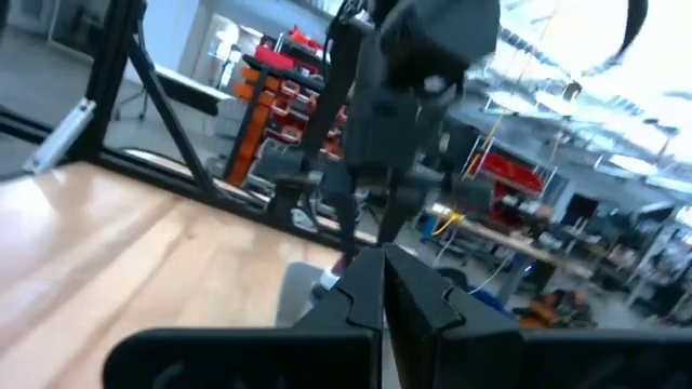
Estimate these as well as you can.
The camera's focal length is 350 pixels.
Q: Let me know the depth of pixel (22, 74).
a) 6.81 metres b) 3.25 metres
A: b
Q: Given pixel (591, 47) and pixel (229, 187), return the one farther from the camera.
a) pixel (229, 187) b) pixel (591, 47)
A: b
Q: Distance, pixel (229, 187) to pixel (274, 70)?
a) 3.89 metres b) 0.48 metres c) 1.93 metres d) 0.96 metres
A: c
